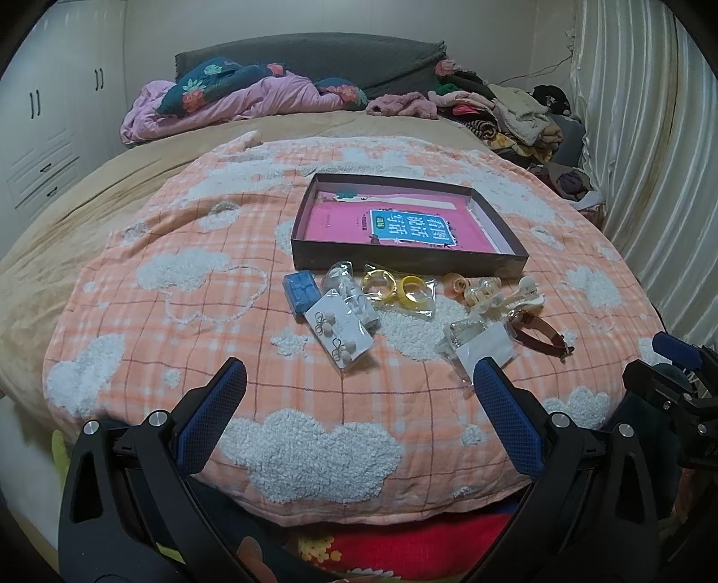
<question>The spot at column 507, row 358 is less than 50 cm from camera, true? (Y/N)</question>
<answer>Y</answer>
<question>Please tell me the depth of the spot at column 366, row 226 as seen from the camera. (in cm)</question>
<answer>39.5 cm</answer>
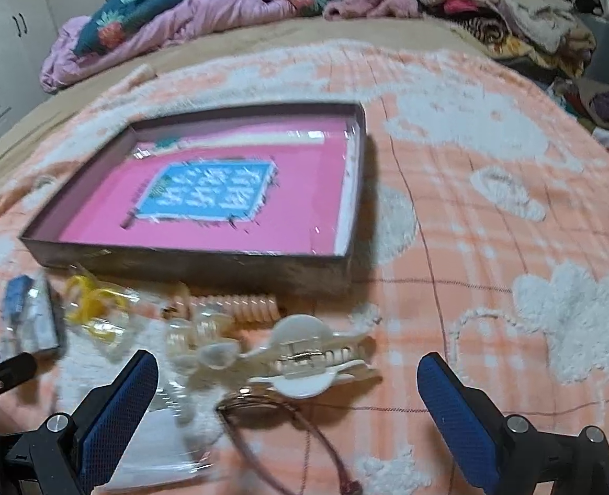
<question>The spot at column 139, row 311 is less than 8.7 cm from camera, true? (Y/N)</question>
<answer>N</answer>
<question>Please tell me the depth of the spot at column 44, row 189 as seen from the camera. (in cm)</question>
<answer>35.8 cm</answer>
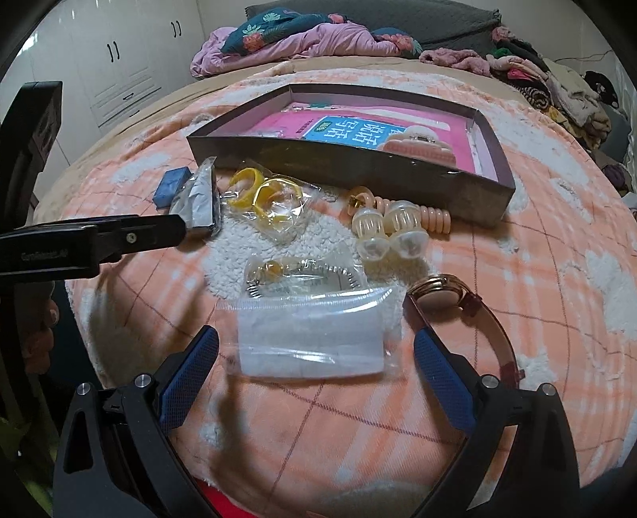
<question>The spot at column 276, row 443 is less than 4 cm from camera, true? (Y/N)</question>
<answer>N</answer>
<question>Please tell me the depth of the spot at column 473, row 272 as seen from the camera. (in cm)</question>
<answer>13.6 cm</answer>
